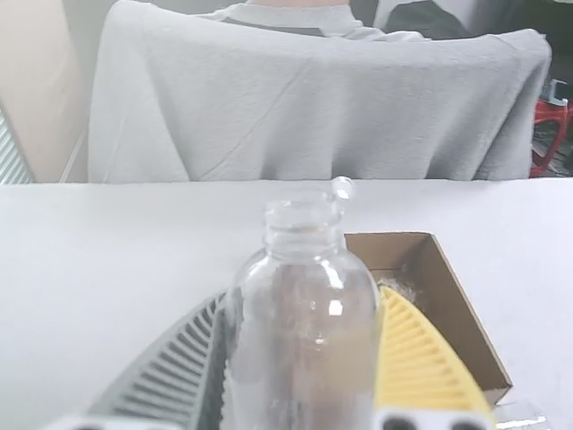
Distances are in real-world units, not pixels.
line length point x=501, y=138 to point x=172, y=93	0.388 meters
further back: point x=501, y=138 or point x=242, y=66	point x=501, y=138
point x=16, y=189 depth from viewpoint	0.442 meters
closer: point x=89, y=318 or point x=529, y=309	point x=89, y=318
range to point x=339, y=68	0.390 meters
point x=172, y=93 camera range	0.407 meters
